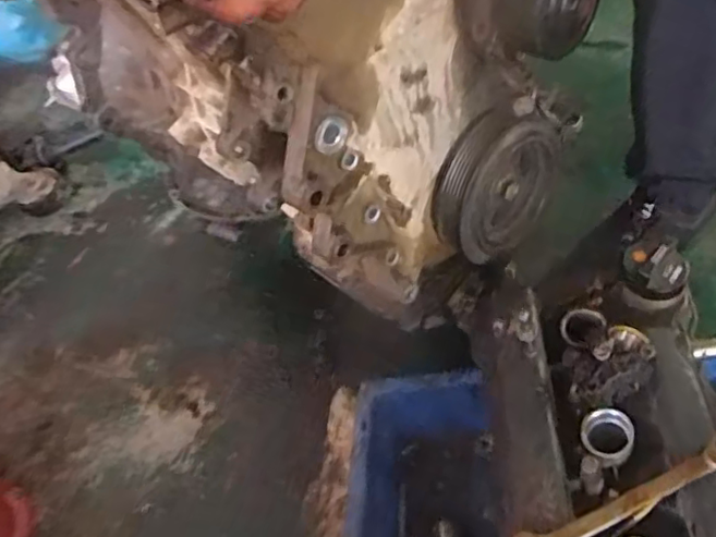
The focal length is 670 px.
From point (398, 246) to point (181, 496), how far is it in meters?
0.337

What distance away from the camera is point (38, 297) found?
0.870 meters

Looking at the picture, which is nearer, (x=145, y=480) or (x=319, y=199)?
(x=319, y=199)

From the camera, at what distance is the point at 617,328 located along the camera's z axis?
0.456m

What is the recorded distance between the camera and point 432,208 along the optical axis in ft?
1.749

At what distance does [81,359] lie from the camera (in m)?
0.800

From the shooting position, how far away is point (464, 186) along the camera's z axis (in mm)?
507

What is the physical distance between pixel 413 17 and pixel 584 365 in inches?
10.75

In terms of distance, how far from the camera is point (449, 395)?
594mm

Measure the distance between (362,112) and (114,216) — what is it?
1.917ft

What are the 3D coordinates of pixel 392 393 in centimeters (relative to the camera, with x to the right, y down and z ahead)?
(3.4, 10.8, 59.1)

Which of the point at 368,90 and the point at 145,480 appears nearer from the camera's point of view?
the point at 368,90

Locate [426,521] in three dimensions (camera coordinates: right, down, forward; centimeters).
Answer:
(6.2, 21.5, 58.4)

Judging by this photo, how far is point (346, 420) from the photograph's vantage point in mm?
654

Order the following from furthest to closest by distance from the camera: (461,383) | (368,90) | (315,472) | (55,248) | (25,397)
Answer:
(55,248)
(25,397)
(315,472)
(461,383)
(368,90)

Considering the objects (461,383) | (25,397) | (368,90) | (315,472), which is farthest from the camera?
(25,397)

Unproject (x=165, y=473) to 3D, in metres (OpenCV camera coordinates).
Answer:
(-0.179, 0.196, 0.700)

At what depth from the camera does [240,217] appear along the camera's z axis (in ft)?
2.872

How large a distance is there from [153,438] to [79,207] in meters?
0.363

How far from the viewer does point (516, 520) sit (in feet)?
1.343

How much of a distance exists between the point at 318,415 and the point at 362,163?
0.322 m

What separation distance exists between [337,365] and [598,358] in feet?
1.090
